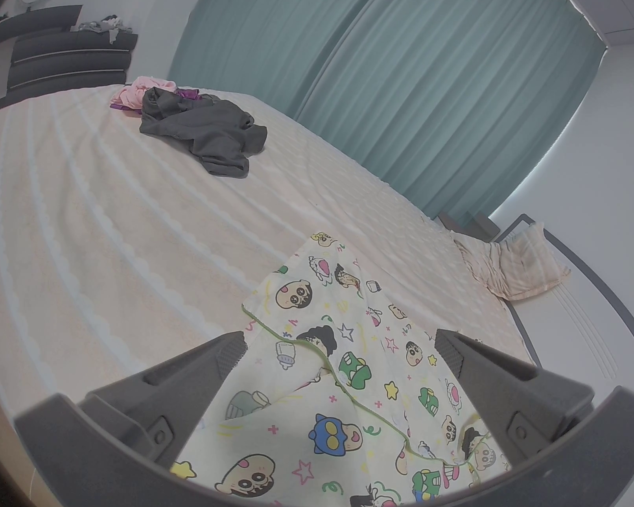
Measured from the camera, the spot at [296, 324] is 23.9 centimeters away.
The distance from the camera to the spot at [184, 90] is 40.9 centimeters.
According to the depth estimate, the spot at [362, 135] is 127.3 centimeters from the camera.
